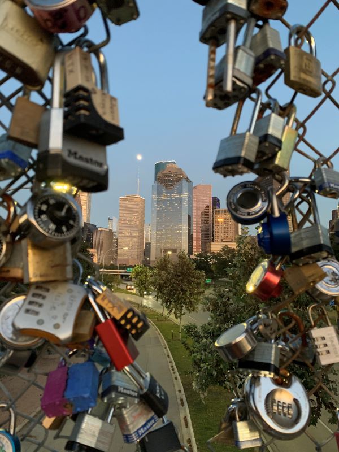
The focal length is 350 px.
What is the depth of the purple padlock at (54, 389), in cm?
31.8
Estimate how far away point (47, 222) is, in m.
0.288
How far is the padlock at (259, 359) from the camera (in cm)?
40.0
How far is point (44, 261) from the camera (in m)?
0.296
